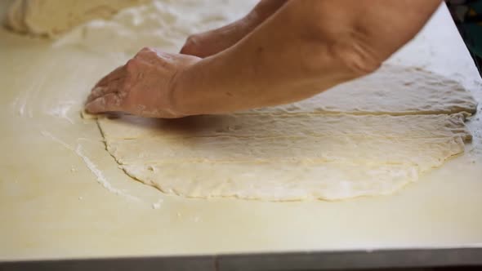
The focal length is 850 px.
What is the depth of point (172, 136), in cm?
121.0
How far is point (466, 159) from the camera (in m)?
1.162
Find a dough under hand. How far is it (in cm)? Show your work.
Pixel: (304, 141)
Edge pixels: (121, 164), (474, 108)
Size in pixels = √((474 - 121)² + (164 - 108)²) = 357 px
Physical size ≈ 50.0 cm
Distance from the camera = focal length · physical size / size in pixels = 850 · 50.0 / 357 = 119.0 cm
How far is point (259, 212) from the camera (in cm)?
108.7
